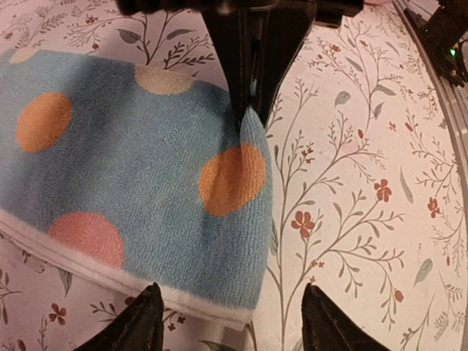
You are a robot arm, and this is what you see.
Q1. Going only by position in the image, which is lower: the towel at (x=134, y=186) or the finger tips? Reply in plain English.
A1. The finger tips are lower in the image.

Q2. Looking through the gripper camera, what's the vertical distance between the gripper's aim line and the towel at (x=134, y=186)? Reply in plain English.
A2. Aligning the fingers with the towel, as seen in the wrist camera, takes a vertical move of 1.1 inches up.

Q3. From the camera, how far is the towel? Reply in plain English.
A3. The distance from the camera to the towel is 4.9 inches.

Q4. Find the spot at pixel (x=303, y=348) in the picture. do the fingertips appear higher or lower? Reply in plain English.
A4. The fingertips are higher in the picture.

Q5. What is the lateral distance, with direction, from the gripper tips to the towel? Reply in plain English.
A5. The side offset from the fingertips to the towel works out to 2.0 inches to the left.

